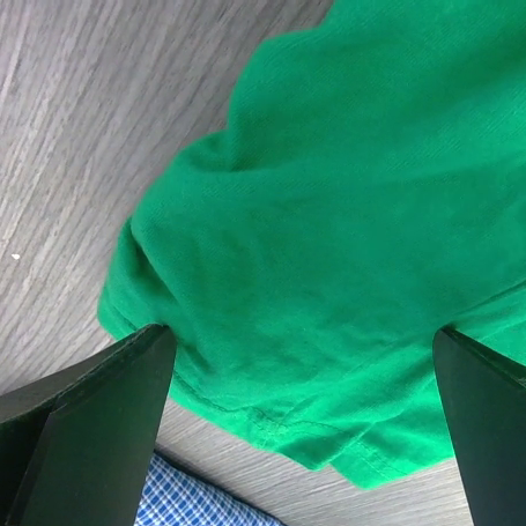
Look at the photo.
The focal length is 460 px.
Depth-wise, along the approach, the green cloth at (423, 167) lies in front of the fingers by 0.009 m.
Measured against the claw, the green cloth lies right.
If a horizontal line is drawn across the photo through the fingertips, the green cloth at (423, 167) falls above it.
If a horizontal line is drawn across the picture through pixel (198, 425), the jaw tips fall above it.
